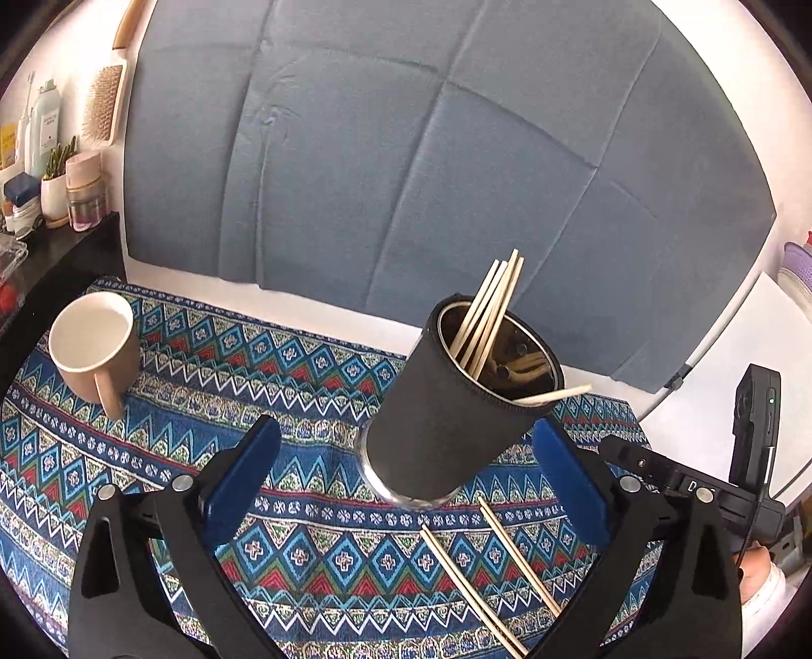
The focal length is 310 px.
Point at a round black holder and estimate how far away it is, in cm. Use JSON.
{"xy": [441, 424], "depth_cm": 18.9}
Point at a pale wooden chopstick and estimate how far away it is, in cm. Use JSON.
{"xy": [488, 515], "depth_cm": 26.9}
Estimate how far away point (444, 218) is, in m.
0.337
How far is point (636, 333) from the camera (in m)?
0.480
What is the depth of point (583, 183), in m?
0.303
